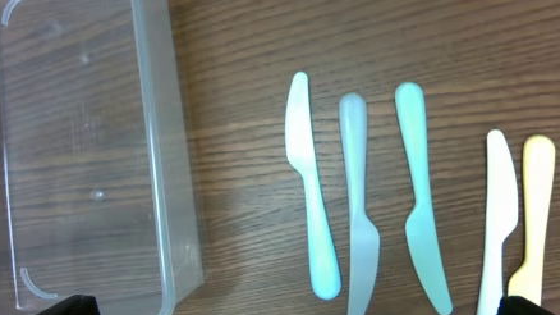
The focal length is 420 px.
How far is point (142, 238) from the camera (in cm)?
33.5
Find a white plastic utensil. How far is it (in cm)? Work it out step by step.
Pixel: (324, 265)
Edges: (291, 82), (327, 298)
Size in the image = √((327 - 291)² + (298 - 82)²) = 219 px
Actual size ≈ 17.1 cm
Depth = focal length · actual size / size in the image = 420 · 17.1 / 219 = 32.8 cm
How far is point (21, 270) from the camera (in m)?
0.342
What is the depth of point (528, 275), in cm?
29.7
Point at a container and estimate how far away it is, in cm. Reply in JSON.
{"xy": [31, 65], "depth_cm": 36.5}
